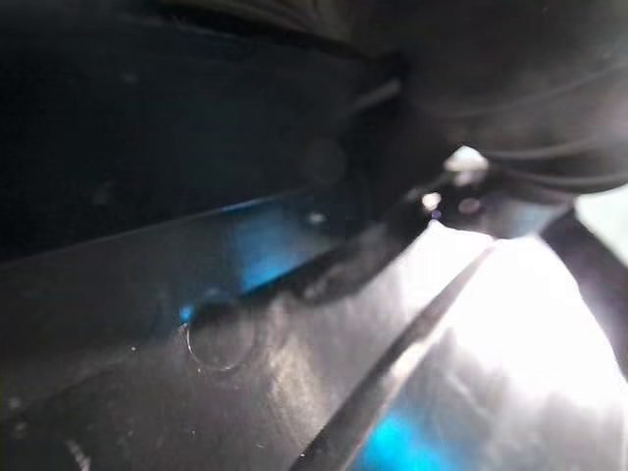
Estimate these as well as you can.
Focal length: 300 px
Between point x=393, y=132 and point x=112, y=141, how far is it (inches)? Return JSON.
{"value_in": 3.7}
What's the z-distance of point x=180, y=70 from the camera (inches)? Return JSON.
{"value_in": 3.0}
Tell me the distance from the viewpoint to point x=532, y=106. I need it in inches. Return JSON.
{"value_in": 3.4}
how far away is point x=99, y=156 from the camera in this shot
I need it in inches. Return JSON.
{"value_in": 2.8}
